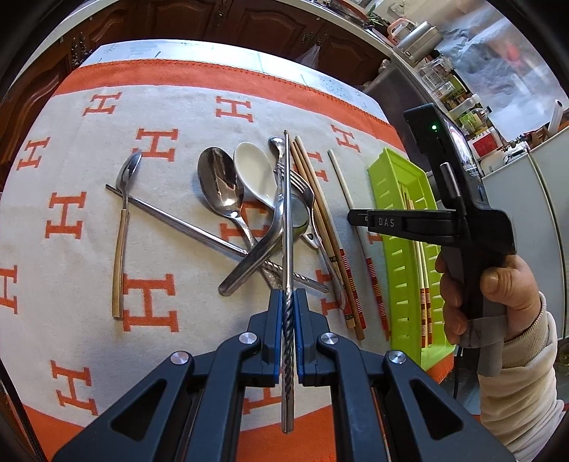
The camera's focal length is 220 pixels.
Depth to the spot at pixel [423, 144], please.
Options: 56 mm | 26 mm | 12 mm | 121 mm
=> 121 mm
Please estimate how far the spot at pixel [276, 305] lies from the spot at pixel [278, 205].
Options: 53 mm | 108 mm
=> 108 mm
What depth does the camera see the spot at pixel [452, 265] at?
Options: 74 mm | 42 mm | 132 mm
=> 132 mm
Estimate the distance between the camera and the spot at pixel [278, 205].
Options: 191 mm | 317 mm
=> 191 mm
